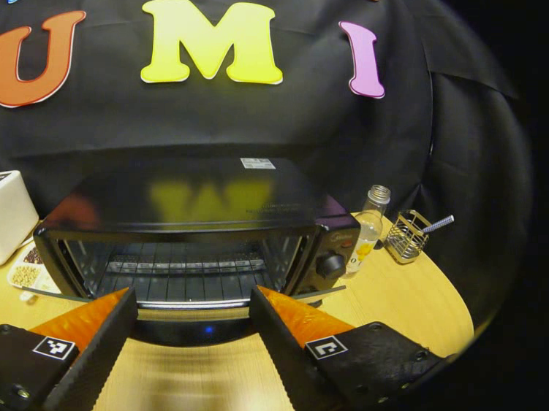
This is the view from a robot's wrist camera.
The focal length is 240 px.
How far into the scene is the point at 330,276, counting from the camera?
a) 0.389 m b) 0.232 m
b
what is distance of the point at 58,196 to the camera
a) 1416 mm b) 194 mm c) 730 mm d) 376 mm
d
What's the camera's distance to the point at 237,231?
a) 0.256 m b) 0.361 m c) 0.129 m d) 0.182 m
d
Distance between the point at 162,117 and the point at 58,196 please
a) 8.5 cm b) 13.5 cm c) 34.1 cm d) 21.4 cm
c
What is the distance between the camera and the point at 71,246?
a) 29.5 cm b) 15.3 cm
b
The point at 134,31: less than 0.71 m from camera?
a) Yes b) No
a
